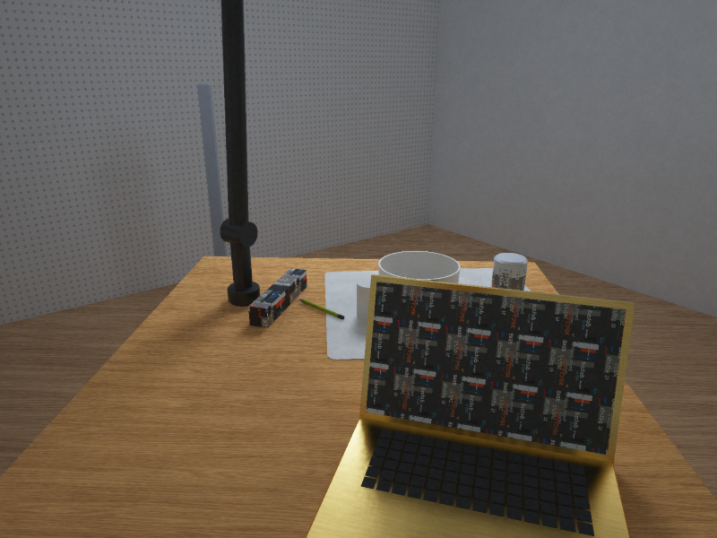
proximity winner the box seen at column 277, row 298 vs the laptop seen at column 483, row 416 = The laptop.
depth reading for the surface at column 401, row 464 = 675 millimetres.
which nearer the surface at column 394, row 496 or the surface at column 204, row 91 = The surface at column 394, row 496.
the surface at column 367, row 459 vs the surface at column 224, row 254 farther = The surface at column 224, row 254.
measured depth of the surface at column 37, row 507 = 624 millimetres.
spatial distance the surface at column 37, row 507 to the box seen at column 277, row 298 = 549 millimetres.
